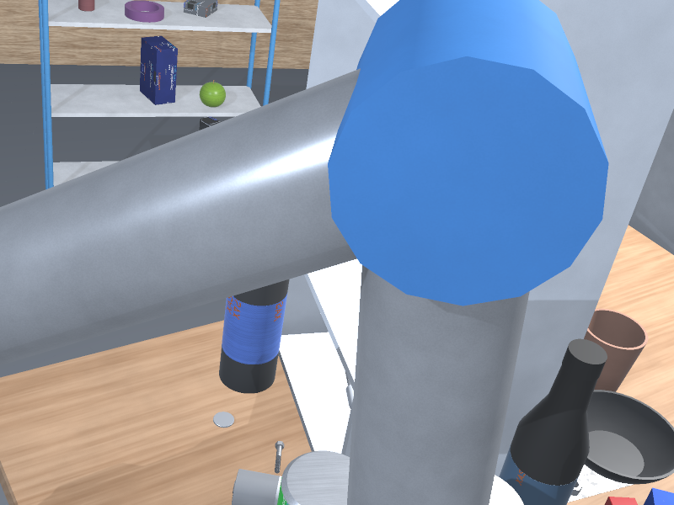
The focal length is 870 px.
Is the camera more than 21 inches away from the bolt at pixel <278, 458>? Return a boolean.
True
Is the camera more than 50 inches away from the bottle at pixel <556, 431>? Return a boolean.
False
Is the camera more than 18 inches away from pixel <635, 165>? Return a boolean.
True
Is the camera more than 38 inches away from the battery at pixel <255, 488>? Return a boolean.
False
Is the camera more than 90 inches away from the bowl at pixel <628, 439>? Return a boolean.
False
Is the camera more than 9.9 inches away from pixel <504, 336>? Return a boolean.
True
